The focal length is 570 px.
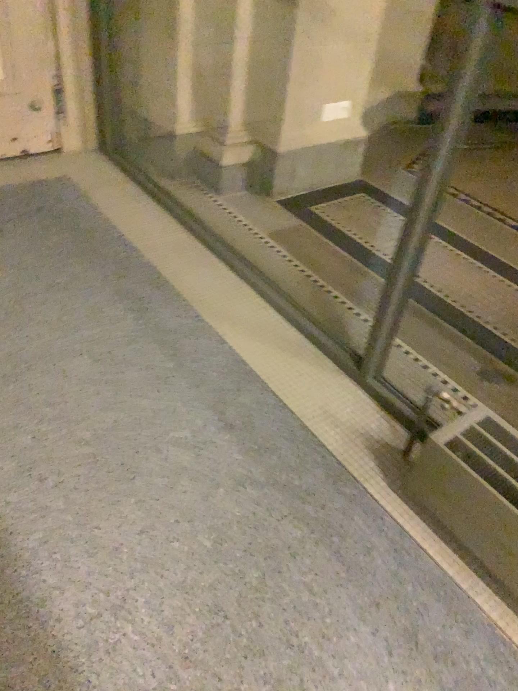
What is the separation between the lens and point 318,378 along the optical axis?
1.91 meters

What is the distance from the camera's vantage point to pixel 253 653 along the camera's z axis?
1.22 metres

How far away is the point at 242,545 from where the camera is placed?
55.7 inches

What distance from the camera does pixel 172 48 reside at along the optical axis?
266 centimetres

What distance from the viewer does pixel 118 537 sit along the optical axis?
1.39 metres

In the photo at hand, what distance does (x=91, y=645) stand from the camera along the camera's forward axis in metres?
1.20

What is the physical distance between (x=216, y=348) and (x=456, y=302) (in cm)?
107

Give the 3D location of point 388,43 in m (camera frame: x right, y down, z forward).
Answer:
(0.80, -1.80, 3.48)

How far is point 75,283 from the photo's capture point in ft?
7.11

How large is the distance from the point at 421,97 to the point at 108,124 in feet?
7.04

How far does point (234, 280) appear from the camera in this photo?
2.30 meters

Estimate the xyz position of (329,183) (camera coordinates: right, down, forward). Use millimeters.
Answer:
(381, -826, 3057)

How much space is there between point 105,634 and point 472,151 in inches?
144

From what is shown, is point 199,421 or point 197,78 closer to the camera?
point 199,421

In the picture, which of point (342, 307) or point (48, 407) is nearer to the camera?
point (48, 407)

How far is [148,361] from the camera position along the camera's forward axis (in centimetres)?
188

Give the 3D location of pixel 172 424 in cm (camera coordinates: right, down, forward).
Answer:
(-25, 25, 169)

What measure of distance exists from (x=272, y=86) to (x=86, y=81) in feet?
3.14

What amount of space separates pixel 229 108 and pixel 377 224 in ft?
2.98

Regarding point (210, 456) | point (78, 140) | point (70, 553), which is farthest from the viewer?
point (78, 140)

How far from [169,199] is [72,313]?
94cm

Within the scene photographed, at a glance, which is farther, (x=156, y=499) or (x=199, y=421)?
(x=199, y=421)

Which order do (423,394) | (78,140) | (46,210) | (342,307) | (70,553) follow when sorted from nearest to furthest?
(70,553) → (423,394) → (342,307) → (46,210) → (78,140)
